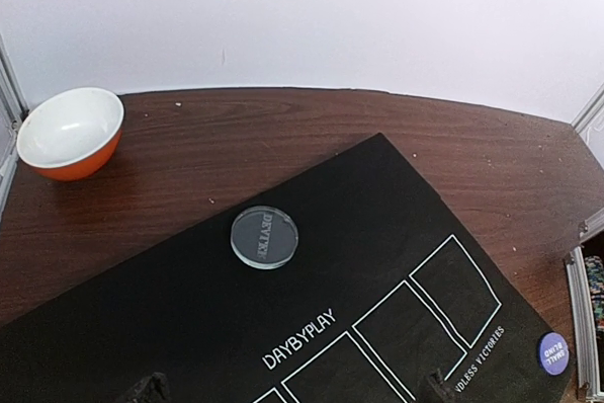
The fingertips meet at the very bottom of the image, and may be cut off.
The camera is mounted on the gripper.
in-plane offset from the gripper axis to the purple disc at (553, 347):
11.0 inches to the right; 5.8 inches down
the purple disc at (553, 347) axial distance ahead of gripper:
5.2 inches
